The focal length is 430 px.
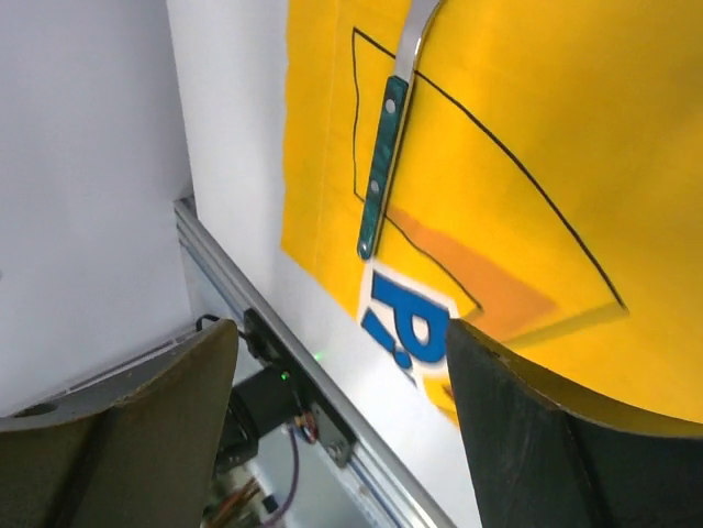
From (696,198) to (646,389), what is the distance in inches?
3.08

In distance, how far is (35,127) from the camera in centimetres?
43.5

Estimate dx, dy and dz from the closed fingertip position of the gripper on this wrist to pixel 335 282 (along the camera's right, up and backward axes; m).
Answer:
(-0.008, 0.009, -0.177)

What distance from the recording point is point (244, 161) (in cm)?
37.3

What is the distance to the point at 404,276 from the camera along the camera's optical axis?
25.9 centimetres

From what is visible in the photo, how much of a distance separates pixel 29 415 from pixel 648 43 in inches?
6.98

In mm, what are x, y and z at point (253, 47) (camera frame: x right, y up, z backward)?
(-67, 151, -293)

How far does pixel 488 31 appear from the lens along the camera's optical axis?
16.2 cm

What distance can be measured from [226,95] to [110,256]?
1.163 feet

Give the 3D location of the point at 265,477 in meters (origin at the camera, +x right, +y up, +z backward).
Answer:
(-0.163, -0.397, -0.809)

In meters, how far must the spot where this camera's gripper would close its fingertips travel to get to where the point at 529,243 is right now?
0.092

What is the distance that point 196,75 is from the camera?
15.12 inches

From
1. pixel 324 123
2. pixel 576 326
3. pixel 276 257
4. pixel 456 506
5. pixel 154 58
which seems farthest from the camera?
pixel 154 58

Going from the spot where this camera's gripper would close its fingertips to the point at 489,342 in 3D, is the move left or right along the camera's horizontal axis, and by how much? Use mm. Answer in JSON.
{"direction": "right", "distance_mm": 42}

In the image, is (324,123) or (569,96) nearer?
(569,96)

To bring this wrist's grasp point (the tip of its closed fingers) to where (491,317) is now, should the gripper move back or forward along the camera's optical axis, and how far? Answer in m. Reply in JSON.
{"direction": "forward", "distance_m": 0.068}

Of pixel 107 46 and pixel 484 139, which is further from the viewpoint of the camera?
pixel 107 46

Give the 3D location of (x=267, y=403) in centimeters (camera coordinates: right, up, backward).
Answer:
(-8.5, -13.7, -43.6)

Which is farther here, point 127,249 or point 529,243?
point 127,249

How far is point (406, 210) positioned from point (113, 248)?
0.498 metres

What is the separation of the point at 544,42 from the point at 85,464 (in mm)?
173

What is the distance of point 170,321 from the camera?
0.747 m

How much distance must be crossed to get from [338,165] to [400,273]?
0.251ft

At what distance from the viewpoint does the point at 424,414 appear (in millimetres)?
302

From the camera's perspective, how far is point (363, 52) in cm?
21.4

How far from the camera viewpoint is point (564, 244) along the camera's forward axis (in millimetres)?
171

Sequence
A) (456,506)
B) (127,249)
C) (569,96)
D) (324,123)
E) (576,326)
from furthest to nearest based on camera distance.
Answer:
(127,249), (456,506), (324,123), (576,326), (569,96)
